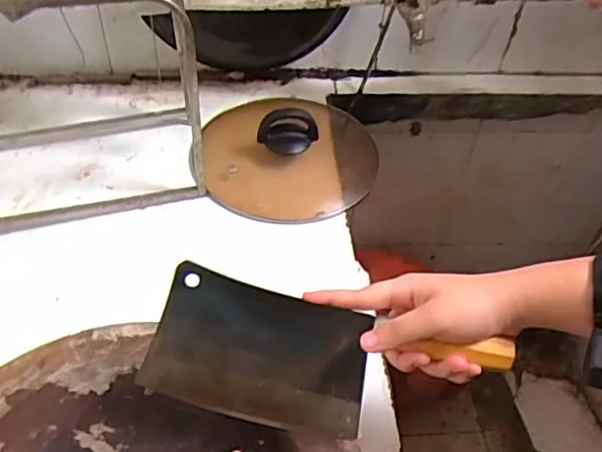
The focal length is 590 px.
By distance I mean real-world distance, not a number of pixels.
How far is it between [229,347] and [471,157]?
0.814 meters

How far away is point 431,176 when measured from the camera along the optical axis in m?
1.161

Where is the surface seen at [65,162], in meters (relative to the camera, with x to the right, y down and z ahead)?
(-0.301, -0.081, 0.759)

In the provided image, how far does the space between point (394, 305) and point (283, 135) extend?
0.385 meters

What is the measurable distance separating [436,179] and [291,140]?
1.595 ft

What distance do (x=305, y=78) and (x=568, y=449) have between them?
38.34 inches

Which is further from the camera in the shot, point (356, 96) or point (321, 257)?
point (356, 96)

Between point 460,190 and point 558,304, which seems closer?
point 558,304

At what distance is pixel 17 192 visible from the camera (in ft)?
2.385

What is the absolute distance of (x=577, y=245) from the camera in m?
1.304

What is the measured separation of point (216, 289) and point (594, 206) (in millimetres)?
1056

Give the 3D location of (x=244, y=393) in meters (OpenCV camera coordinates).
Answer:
(-0.043, 0.129, 0.459)

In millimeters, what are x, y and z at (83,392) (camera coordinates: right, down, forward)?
(-188, 143, 511)

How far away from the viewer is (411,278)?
1.423 ft

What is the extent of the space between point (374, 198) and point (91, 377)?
2.474ft

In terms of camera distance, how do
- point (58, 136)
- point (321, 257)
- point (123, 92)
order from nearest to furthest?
point (321, 257), point (58, 136), point (123, 92)

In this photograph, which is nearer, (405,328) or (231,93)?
(405,328)

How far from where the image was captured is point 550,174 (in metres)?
1.194

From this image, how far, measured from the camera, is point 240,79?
912mm

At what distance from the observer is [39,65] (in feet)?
2.862

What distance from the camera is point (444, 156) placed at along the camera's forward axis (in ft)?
3.691

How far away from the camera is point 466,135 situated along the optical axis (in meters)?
1.091

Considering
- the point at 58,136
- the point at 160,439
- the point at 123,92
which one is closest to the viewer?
the point at 160,439
